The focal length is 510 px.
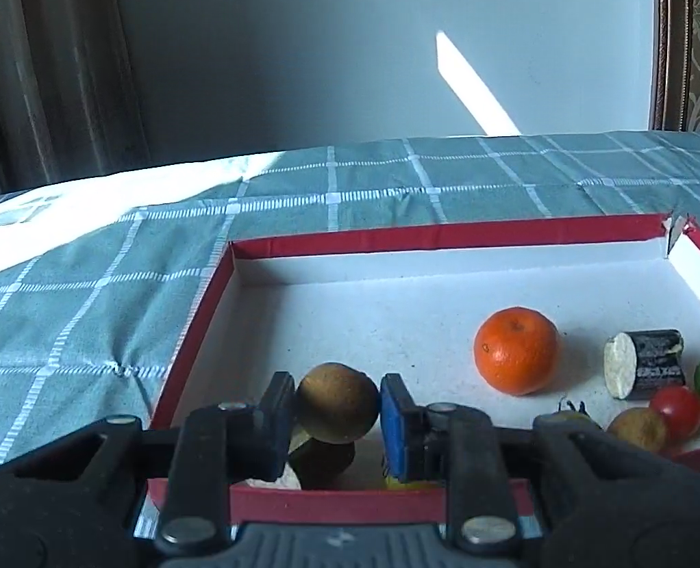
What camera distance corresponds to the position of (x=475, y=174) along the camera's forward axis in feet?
1.593

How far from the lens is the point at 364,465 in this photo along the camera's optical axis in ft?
0.675

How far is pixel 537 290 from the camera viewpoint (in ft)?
1.004

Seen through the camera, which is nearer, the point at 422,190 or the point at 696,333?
the point at 696,333

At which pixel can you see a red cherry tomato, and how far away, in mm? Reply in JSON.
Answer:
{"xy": [677, 410], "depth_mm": 190}

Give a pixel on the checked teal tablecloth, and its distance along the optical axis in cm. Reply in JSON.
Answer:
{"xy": [12, 319], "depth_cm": 32.1}

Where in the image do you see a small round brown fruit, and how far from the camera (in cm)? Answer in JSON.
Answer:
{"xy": [338, 402], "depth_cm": 13.6}

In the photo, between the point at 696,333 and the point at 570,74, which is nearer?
the point at 696,333

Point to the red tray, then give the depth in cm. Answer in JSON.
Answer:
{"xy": [368, 239], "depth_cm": 32.4}

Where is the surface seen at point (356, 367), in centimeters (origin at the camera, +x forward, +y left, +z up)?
(26.4, -0.3, -4.3)

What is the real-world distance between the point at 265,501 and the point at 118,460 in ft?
0.346

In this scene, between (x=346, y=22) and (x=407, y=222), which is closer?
(x=407, y=222)

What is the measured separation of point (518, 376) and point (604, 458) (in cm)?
14.9

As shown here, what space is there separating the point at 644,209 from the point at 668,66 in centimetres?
61.9

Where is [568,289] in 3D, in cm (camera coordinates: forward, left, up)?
(30.3, -13.9, -0.5)

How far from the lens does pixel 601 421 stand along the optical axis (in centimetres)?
21.6

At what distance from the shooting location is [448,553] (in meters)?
0.057

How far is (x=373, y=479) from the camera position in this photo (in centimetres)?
19.9

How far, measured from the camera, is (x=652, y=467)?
7.3cm

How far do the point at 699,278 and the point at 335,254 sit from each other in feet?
0.811

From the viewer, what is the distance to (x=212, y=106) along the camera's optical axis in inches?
44.87
